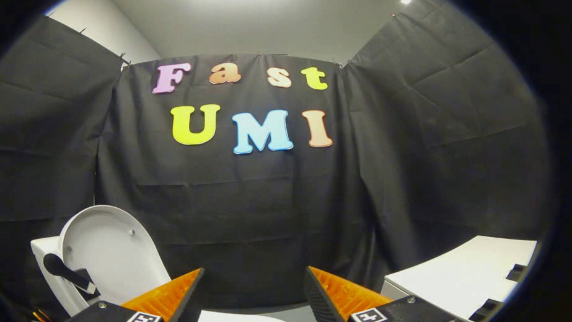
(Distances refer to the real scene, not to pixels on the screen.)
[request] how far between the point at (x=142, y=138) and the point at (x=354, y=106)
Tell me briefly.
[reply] Estimated: 1539 mm.
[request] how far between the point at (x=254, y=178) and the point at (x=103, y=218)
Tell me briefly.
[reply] Estimated: 924 mm.
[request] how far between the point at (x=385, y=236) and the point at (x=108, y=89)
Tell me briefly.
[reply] Estimated: 2113 mm.
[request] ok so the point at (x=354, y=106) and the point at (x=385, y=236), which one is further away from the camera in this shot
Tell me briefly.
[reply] Looks like the point at (x=354, y=106).
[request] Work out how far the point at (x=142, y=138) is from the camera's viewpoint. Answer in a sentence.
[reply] Its depth is about 1078 mm.
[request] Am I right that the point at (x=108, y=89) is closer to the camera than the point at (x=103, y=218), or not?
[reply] no
